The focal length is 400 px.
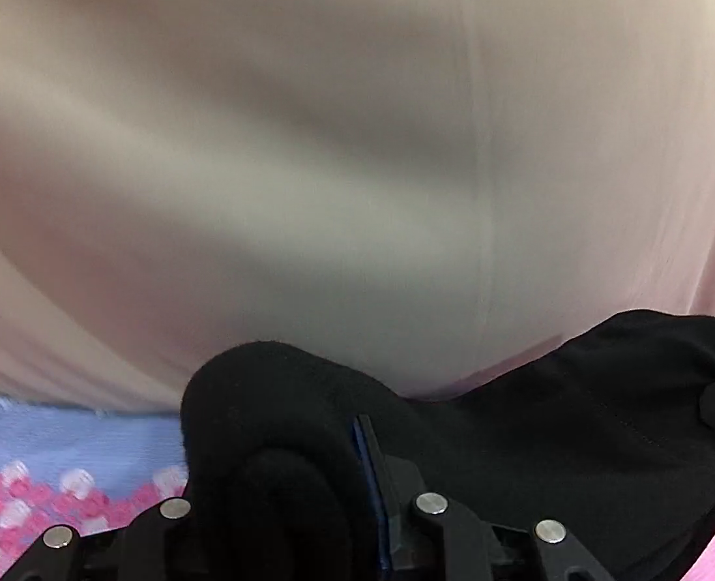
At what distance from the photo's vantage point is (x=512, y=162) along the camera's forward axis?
0.21 metres

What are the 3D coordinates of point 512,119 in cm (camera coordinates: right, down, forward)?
(8.6, -9.2, 19.3)

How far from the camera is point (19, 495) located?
248 millimetres

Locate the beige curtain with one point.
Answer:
(305,130)

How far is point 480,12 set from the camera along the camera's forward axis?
6.30 inches

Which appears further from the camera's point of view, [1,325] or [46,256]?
[1,325]

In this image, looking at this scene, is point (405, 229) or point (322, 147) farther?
point (405, 229)

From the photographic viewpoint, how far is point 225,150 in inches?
7.31

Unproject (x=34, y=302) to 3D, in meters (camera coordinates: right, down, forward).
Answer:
(-0.271, 0.004, 0.261)

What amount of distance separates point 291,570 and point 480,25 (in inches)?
8.86

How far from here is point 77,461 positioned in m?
0.30

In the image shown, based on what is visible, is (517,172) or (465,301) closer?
(517,172)

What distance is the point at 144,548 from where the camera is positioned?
0.05 meters

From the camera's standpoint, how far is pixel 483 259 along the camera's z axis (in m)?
0.23

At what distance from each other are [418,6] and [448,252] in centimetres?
13.6

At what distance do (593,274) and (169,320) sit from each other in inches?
12.02

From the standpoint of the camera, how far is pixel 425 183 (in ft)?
0.68

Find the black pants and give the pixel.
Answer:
[566,456]

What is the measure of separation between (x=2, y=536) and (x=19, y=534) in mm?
22
